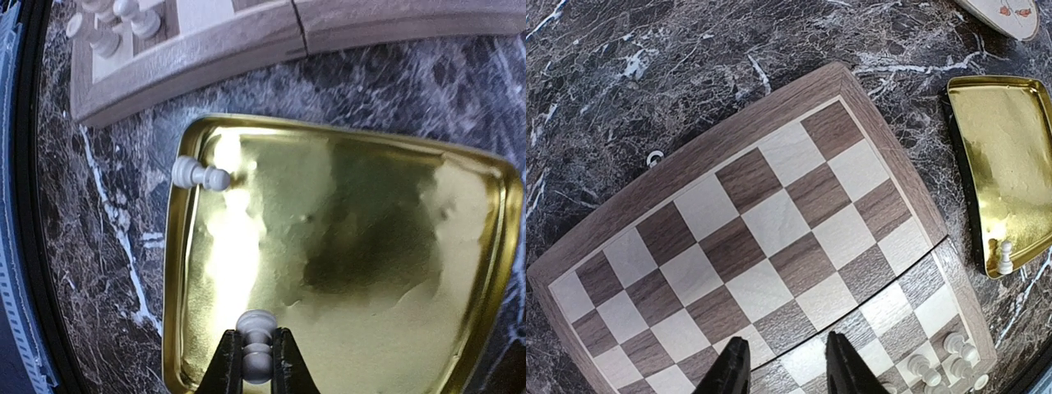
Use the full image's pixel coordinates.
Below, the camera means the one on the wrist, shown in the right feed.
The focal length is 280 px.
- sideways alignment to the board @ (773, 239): left: 0.3 inches
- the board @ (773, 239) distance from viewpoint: 6.5 inches
